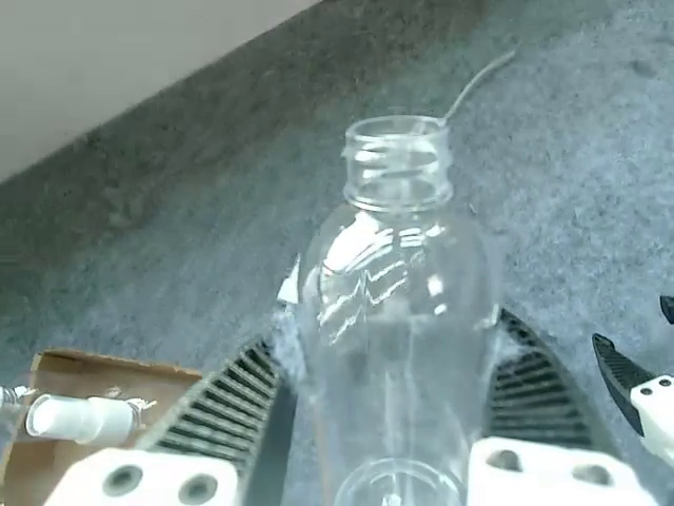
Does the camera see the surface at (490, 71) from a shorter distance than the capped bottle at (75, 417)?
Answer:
no
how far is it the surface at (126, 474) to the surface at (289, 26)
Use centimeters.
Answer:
The direct distance between the surface at (126, 474) and the surface at (289, 26) works out to 42.3 centimeters.
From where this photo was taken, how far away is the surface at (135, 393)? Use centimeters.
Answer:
Looking through the camera, the surface at (135, 393) is about 35.0 centimeters away.
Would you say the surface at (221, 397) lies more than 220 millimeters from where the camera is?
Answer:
no
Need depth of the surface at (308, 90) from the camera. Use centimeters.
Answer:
From the lens, the surface at (308, 90) is about 40.6 centimeters away.
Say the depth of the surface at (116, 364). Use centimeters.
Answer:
Measured from the camera, the surface at (116, 364) is 33.5 centimeters away.
